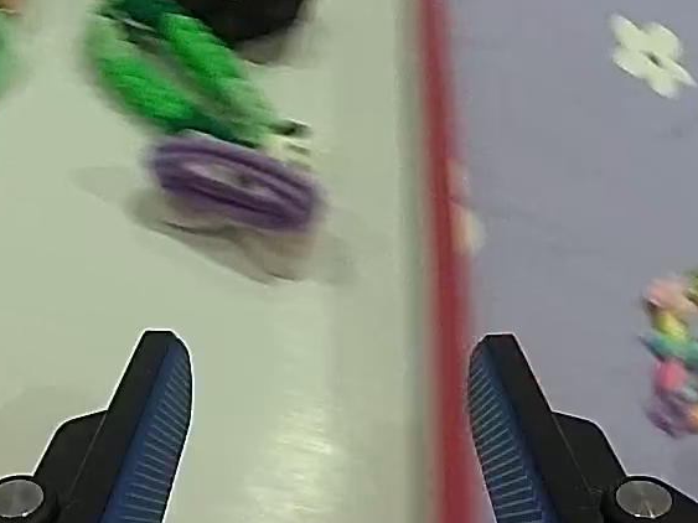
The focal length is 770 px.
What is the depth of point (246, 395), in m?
0.19
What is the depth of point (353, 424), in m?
0.19
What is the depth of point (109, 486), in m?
0.08
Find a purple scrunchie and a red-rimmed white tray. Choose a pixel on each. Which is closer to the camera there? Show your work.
Purple scrunchie: at (215, 180), depth ≈ 20.4 cm
Red-rimmed white tray: at (318, 500), depth ≈ 17.9 cm
Comparison: 17.9 < 20.4
Closer: red-rimmed white tray
